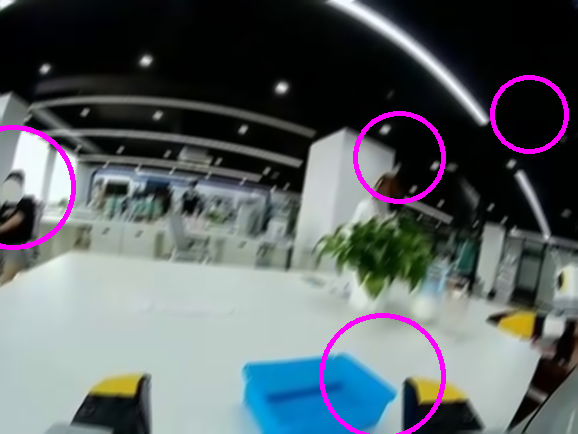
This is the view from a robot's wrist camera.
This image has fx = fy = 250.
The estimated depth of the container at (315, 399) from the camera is 0.9 feet.
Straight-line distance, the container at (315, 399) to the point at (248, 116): 12.4 feet.
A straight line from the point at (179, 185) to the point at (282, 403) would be 18.1 feet long.
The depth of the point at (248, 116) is 11.7 feet.
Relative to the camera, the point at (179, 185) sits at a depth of 16.8 feet.
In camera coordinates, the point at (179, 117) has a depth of 12.4 feet.
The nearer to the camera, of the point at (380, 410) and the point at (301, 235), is the point at (380, 410).
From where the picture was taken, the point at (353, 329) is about 1.9 feet away.
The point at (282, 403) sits 0.9 feet from the camera.
